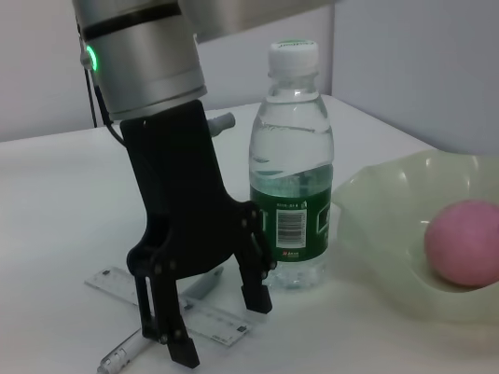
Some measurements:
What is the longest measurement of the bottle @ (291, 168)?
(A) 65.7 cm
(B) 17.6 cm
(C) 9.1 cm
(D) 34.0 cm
B
